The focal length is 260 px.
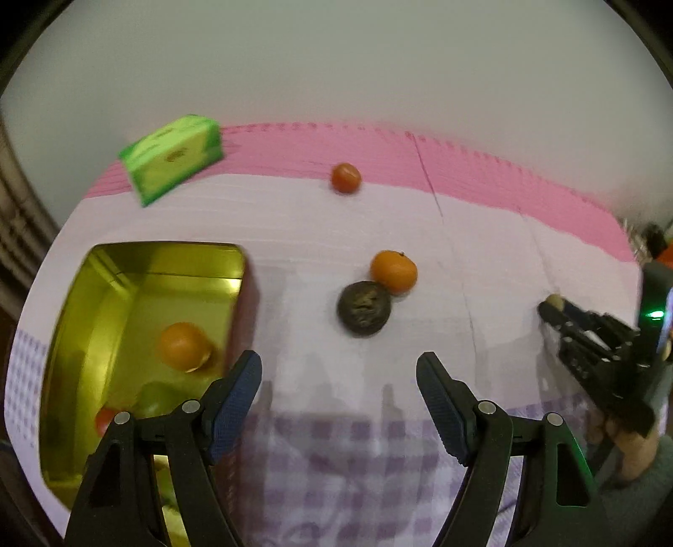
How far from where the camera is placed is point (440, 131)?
0.362 meters

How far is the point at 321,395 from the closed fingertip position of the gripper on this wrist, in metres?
0.052

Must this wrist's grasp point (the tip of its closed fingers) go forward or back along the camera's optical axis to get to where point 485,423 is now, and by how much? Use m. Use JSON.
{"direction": "back", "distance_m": 0.067}

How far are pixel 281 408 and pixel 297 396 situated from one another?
1.4 centimetres

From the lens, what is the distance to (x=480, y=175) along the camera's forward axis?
12.79 inches

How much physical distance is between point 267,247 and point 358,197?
0.373ft

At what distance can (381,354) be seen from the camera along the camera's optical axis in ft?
0.594

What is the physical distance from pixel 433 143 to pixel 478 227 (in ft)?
0.634

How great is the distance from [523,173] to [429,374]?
1.548 feet

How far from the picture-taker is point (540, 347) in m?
0.186

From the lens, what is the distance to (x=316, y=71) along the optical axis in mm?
293

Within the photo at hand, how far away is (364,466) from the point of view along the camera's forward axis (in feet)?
0.452

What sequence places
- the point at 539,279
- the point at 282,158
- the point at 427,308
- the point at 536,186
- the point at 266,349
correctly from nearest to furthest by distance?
the point at 266,349, the point at 427,308, the point at 539,279, the point at 282,158, the point at 536,186

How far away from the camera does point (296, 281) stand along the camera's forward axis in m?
0.209

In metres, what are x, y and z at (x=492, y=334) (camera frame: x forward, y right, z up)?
(0.193, 0.133, -0.042)

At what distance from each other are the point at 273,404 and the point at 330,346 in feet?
0.190

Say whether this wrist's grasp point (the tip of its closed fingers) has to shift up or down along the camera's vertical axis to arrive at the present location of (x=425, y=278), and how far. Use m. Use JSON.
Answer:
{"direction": "up", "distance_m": 0.041}

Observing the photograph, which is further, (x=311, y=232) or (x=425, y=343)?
(x=311, y=232)

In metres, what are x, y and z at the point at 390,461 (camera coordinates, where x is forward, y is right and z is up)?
(0.140, 0.034, -0.116)

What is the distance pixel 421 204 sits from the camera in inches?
10.69

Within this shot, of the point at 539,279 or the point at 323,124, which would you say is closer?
the point at 539,279

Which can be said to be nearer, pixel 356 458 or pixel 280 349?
pixel 356 458

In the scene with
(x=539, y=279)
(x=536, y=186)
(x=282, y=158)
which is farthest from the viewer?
(x=536, y=186)

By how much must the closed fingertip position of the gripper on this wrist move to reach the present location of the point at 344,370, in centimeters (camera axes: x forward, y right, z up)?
(4.3, 0.5, -2.4)

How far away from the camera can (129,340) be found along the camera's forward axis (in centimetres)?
16.7

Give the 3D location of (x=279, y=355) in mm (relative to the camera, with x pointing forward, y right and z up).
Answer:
(176, -42, -49)

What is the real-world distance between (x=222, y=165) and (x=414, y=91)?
309 mm
